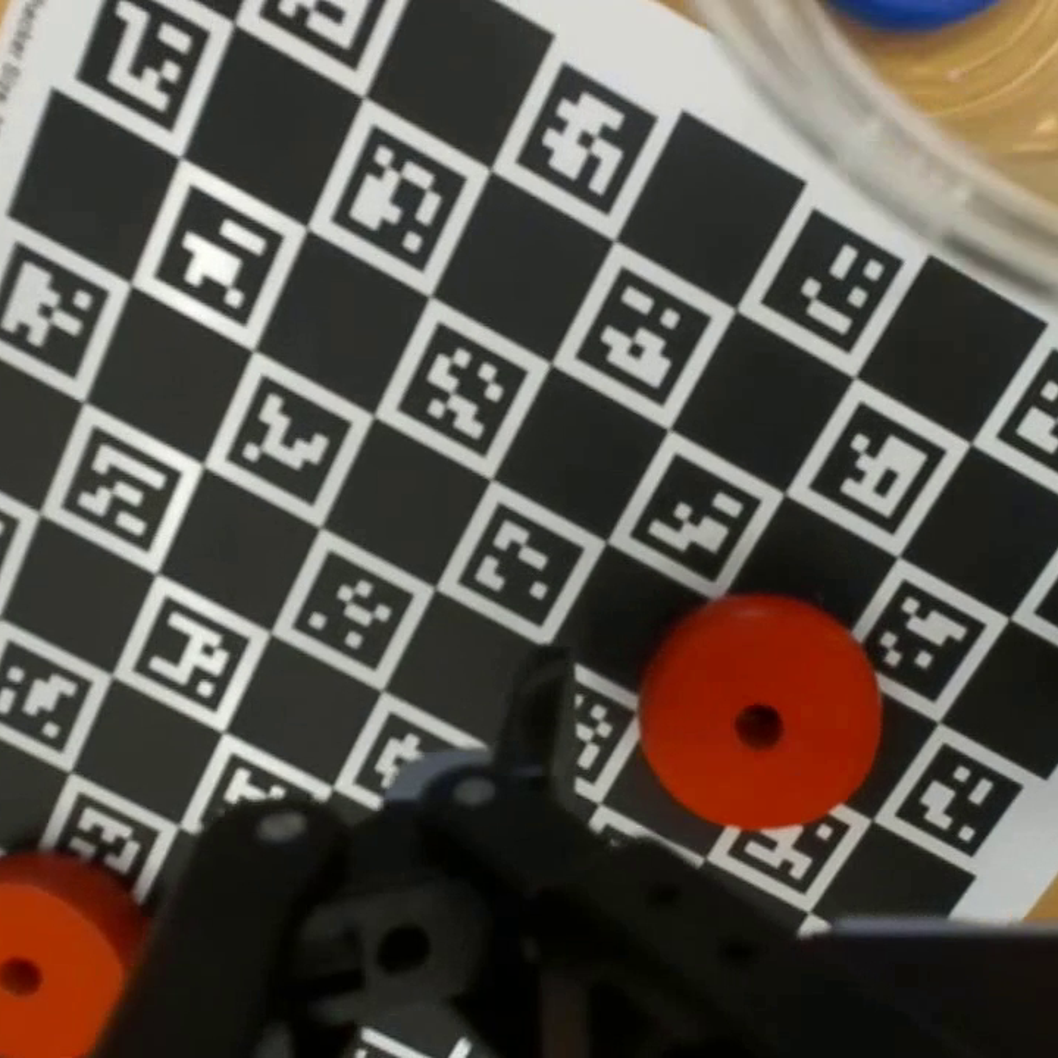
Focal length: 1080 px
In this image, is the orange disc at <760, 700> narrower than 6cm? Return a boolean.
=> True
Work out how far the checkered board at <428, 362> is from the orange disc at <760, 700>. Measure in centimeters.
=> 7.0cm.
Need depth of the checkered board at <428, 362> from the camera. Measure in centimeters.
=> 16.0cm.
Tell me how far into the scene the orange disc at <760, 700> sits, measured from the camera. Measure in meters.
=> 0.161m.
